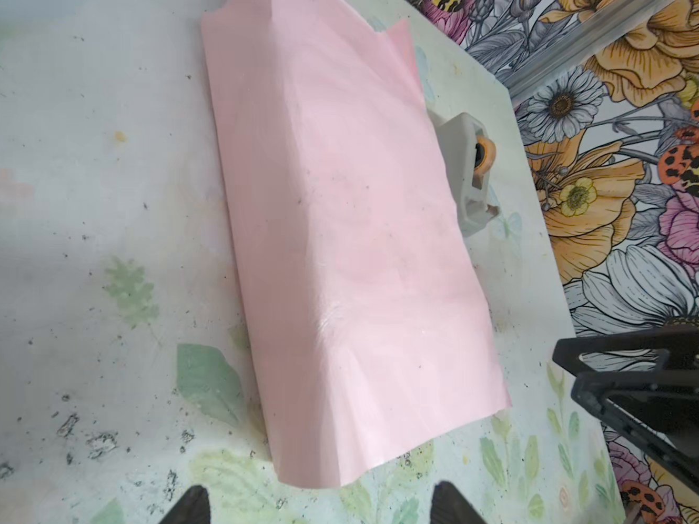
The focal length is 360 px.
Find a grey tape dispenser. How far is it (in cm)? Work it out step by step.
Location: (465, 170)
Endpoints: (459, 114), (486, 224)
Apparent span = sqrt((486 - 459)^2 + (224 - 114)^2) = 113 px
Physical span ≈ 11.7 cm
Distance from the camera = focal length * physical span / apparent span = 360 * 11.7 / 113 = 37.3 cm
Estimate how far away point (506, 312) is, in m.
0.443
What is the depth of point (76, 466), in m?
0.153
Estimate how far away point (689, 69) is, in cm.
53.6
